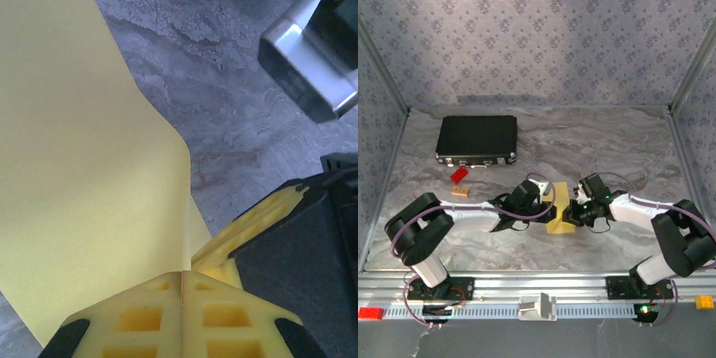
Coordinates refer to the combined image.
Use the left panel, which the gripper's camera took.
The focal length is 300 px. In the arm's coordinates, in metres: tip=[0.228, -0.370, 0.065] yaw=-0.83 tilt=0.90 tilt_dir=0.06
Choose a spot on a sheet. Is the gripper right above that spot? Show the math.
Sheet: at (59, 162)
Going straight down, the gripper lands at: (113, 275)
Error right in the picture ≈ -0.028 m
Error up in the picture ≈ 0.045 m
Picture right, in the arm's axes = (cos(yaw), sin(yaw)) = (cos(-0.83), sin(-0.83)) = (0.675, -0.738)
Picture up, in the arm's axes = (-sin(yaw), cos(yaw)) = (0.738, 0.675)
Move = error right × picture right + error up × picture up = -0.028 × (0.675, -0.738) + 0.045 × (0.738, 0.675) = (0.014, 0.051) m
Target = tip + move = (0.228, -0.370) + (0.014, 0.051) = (0.242, -0.319) m
Distance to move = √(0.014² + 0.051²) = 0.053 m
Lined up (within 0.02 m)? 0.053 ≥ 0.02, so no
